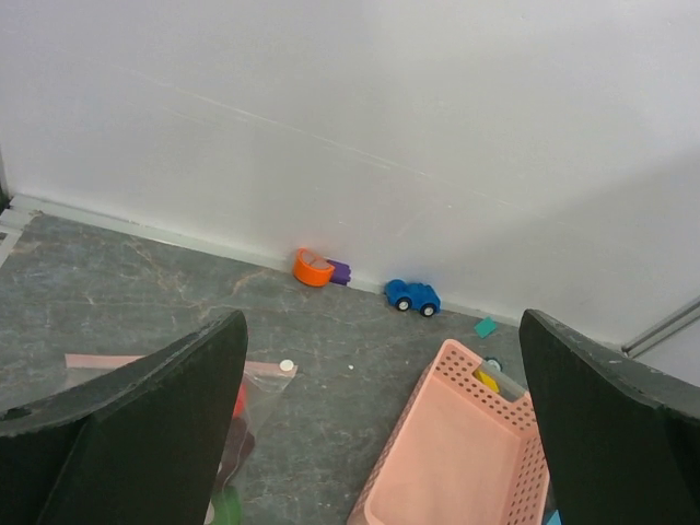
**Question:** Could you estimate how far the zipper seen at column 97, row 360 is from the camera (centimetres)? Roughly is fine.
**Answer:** 56 centimeters

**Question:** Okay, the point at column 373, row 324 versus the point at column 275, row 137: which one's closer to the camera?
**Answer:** the point at column 275, row 137

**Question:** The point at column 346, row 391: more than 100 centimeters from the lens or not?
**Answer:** no

